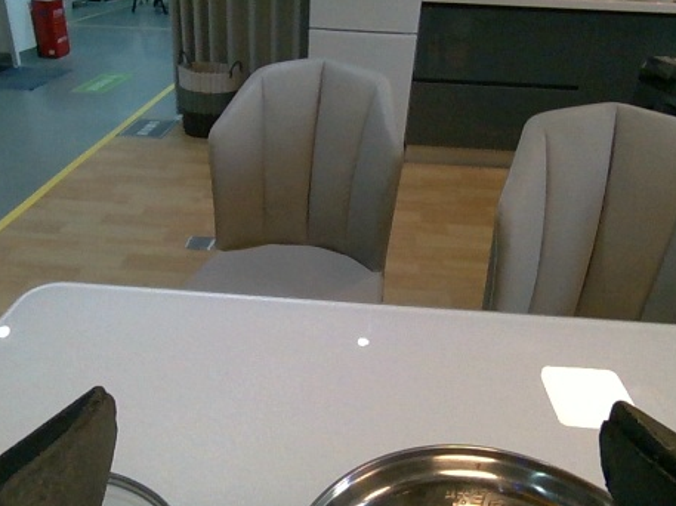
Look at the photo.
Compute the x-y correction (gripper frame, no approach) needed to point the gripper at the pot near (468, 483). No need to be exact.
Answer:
10 cm right, 22 cm down
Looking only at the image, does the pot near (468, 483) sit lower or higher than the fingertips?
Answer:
lower
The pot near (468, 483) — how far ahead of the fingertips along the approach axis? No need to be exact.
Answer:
about 18 cm
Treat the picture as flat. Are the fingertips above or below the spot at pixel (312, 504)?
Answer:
above
